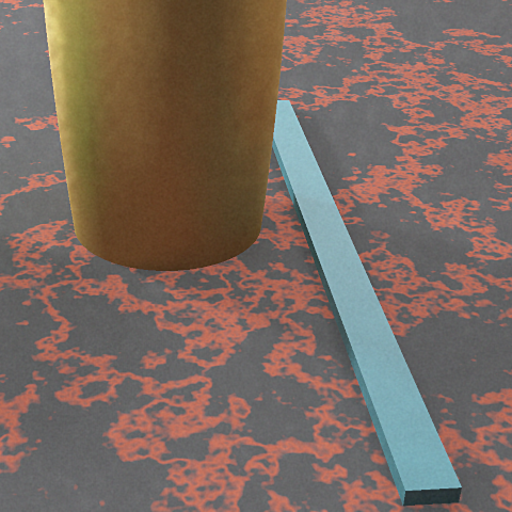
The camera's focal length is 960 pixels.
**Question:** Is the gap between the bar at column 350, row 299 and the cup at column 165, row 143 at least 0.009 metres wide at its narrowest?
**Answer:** Yep.

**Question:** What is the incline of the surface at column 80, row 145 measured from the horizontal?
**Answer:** 86°.

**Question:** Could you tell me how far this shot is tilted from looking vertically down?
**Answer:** 60°.

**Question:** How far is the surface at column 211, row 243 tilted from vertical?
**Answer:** 5°.

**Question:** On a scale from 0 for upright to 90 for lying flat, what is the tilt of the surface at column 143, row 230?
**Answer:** 4°.

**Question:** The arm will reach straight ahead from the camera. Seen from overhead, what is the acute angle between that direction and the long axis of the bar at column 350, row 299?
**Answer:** 9°.

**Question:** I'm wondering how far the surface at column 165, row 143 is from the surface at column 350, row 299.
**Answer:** 0.076 metres.

